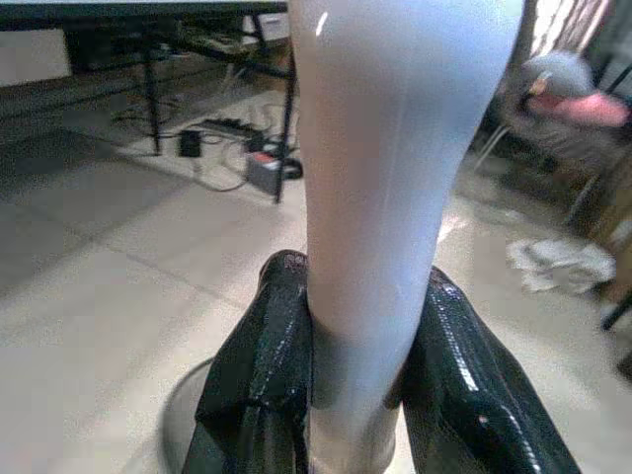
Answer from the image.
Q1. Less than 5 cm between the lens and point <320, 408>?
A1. No

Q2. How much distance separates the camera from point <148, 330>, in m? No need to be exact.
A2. I'd say 0.86 m.

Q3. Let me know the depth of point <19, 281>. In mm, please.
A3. It's roughly 901 mm from the lens.

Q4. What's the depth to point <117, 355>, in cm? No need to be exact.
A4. Point <117, 355> sits about 82 cm away.

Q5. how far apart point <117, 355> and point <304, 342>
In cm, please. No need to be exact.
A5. Around 89 cm, point to point.

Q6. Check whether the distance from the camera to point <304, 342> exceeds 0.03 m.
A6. Yes

